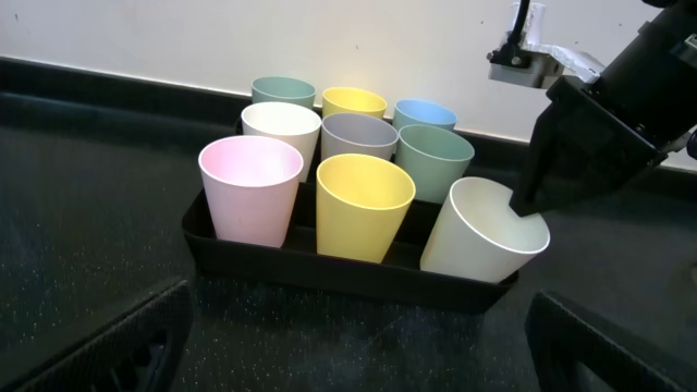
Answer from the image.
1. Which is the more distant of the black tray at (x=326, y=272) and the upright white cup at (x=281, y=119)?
the upright white cup
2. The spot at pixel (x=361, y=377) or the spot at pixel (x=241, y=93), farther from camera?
the spot at pixel (x=241, y=93)
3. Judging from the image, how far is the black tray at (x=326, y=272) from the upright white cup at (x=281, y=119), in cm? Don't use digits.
eighteen centimetres
